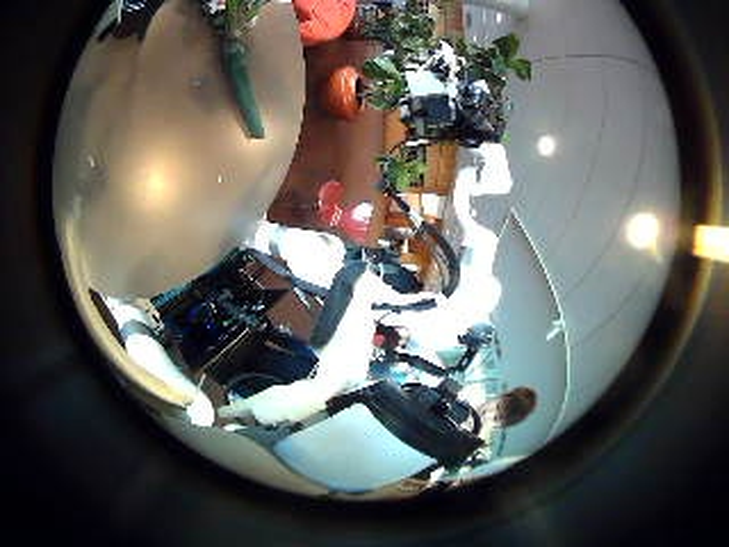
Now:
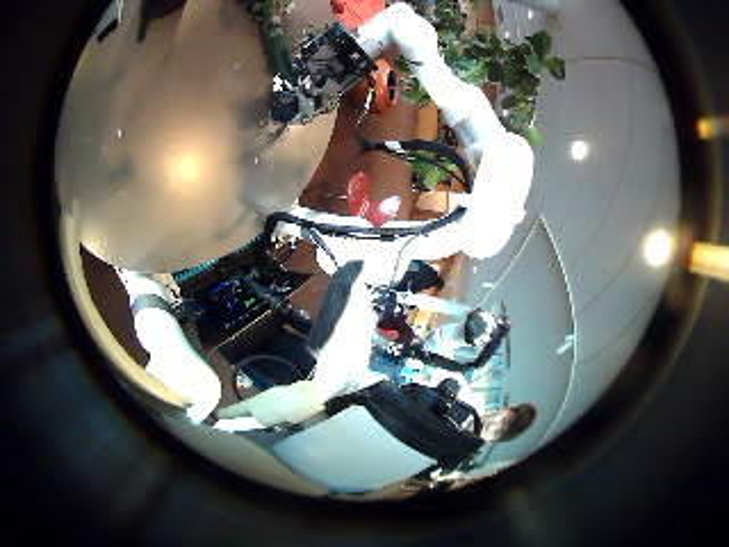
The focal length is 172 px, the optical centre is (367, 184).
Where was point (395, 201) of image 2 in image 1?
[367, 207]
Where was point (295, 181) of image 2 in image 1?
[262, 195]
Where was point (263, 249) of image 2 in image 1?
[234, 268]
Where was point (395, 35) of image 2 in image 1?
moved
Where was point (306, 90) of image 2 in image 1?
moved
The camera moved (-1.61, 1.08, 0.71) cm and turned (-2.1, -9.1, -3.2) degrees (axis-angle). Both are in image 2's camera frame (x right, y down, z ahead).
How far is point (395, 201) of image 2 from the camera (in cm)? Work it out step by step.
Same point in image 1: (367, 207)
Lens distortion: small
Corrected for the turn = (367, 207) rotated by (2.1, 9.1, 3.2) degrees = (393, 202)
Disparity in x = 393 - 395 = -2 px, too small to triangulate
Depth ≈ 181.4 cm
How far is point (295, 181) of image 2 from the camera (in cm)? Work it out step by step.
Same point in image 1: (262, 195)
Lens distortion: too large to triangulate
Depth ≈ 47.0 cm
